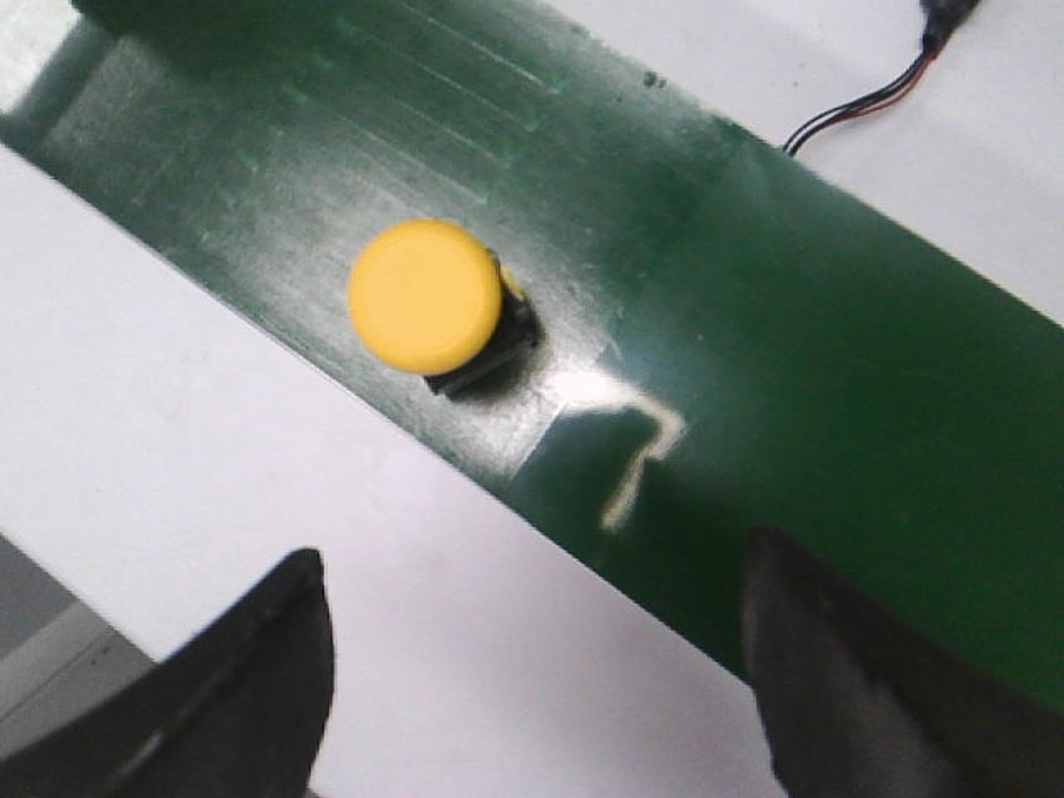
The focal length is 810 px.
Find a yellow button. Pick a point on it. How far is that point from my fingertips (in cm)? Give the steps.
Where the fingertips would meet: at (542, 603), depth ≈ 11.7 cm
Yellow button: at (426, 286), depth ≈ 18.2 cm
Forward = object depth - fingertip depth = 18.2 - 11.7 = 6.5 cm
Right of the fingertips ≈ -2.6 cm
Down from the fingertips ≈ -5.3 cm
Straight-line distance = √(forward² + right² + down²) = √(6.5² + (-2.6)² + (-5.3)²) = 8.8 cm
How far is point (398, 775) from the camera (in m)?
0.319
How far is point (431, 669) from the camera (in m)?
0.319
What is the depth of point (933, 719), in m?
0.069
